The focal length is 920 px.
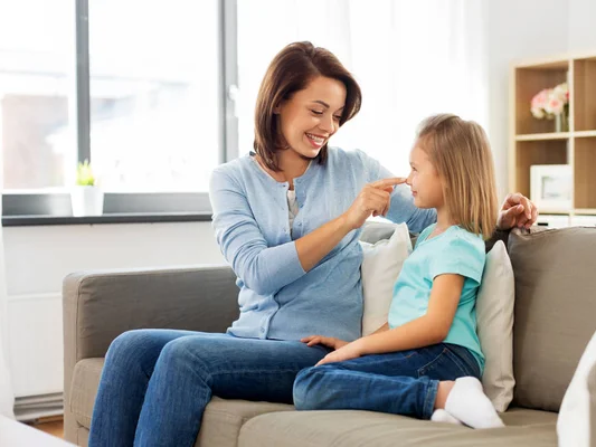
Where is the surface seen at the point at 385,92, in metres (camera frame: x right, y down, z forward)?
(0.38, -0.57, 4.00)

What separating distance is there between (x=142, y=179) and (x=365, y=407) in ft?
7.74

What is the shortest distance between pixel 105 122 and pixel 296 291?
1.94 m

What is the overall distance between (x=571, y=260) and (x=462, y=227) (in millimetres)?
230

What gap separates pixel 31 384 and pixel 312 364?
1718 millimetres

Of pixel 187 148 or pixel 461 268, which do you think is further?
pixel 187 148

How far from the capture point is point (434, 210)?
2.24m

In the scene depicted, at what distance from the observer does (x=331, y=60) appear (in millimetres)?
2154

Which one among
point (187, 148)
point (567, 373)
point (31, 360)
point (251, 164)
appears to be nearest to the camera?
point (567, 373)

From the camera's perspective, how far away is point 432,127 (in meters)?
1.95

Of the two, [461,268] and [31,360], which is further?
[31,360]

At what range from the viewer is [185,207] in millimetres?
3885

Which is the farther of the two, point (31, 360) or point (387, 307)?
point (31, 360)

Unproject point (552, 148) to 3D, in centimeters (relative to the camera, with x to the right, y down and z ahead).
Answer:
(127, -38, 459)

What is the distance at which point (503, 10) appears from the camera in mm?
4511

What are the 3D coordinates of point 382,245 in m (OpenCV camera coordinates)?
(0.20, 0.05, 2.17)

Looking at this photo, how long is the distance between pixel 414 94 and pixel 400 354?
8.19 feet

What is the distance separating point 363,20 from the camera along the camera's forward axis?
3974 mm

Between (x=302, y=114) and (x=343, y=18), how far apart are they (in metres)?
1.81

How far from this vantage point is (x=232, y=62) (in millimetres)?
3940

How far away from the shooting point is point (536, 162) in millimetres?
4534

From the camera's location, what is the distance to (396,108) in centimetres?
403

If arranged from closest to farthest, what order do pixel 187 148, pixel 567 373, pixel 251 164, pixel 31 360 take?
1. pixel 567 373
2. pixel 251 164
3. pixel 31 360
4. pixel 187 148
